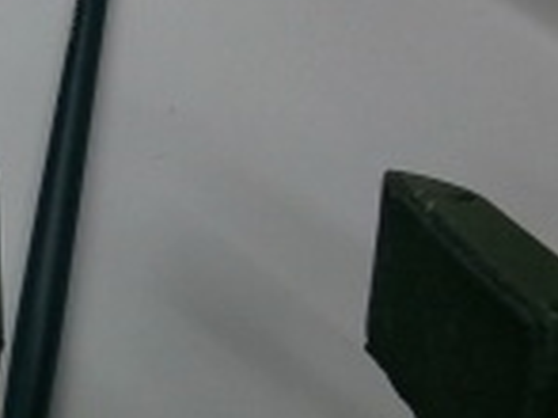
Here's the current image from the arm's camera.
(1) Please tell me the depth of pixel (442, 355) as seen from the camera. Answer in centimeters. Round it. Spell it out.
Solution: nine centimetres
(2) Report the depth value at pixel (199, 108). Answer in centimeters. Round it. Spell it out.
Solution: sixteen centimetres
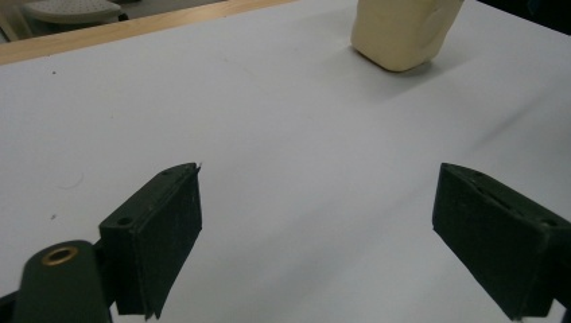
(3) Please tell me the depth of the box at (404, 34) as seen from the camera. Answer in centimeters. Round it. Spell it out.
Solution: twenty-eight centimetres
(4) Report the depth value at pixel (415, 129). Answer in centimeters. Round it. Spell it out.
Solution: twenty-six centimetres
